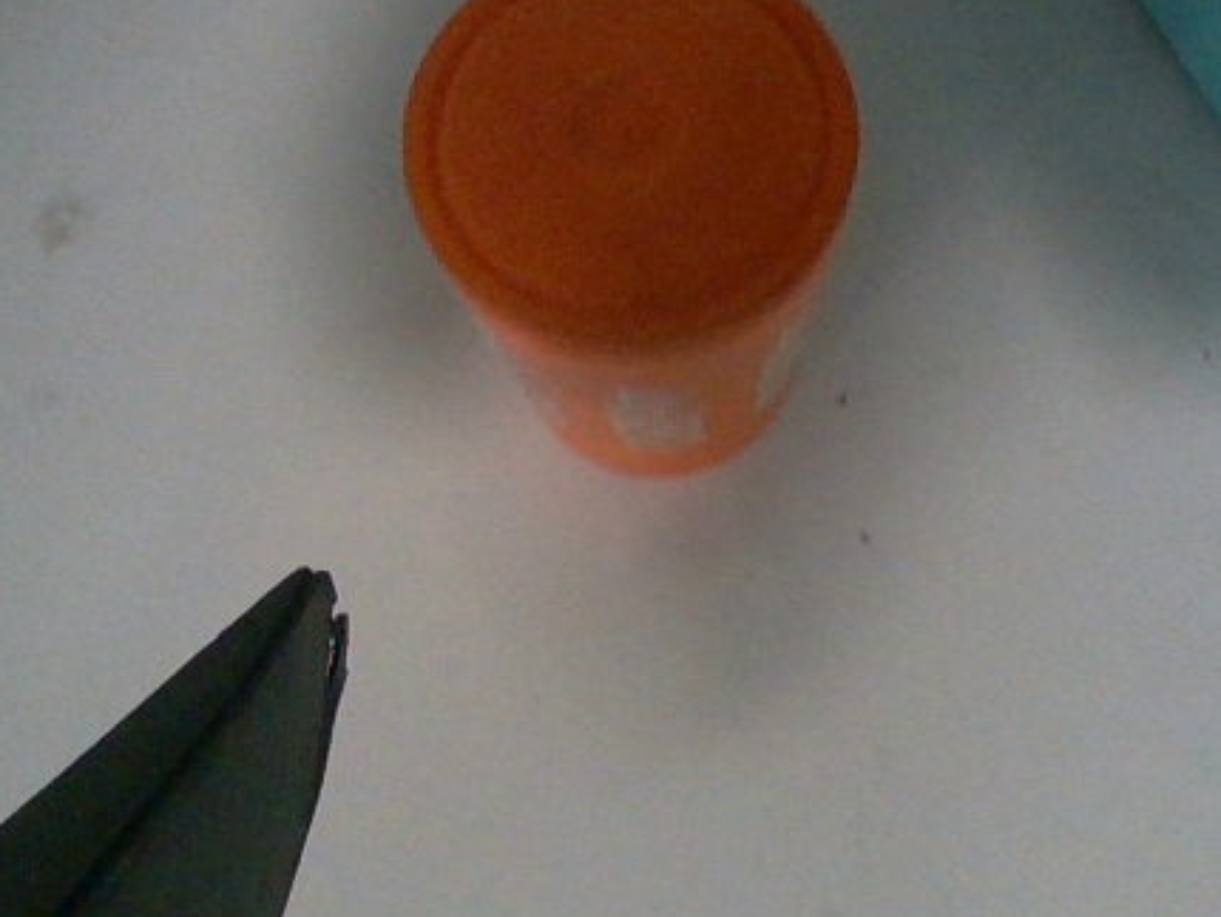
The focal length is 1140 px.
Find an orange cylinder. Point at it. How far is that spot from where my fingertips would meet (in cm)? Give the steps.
Where the fingertips would meet: pixel (743, 579), depth: about 10.0 cm
Orange cylinder: pixel (631, 149), depth: about 11.9 cm
Ahead = object depth - fingertip depth = 11.9 - 10.0 = 1.9 cm
Right of the fingertips: about -1.0 cm
Down from the fingertips: about -4.1 cm
Total distance = sqrt(ahead^2 + right^2 + down^2) = sqrt(1.9^2 + (-1.0)^2 + (-4.1)^2) = 4.6 cm
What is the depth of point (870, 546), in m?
0.183
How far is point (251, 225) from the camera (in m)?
0.199
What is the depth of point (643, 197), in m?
0.117
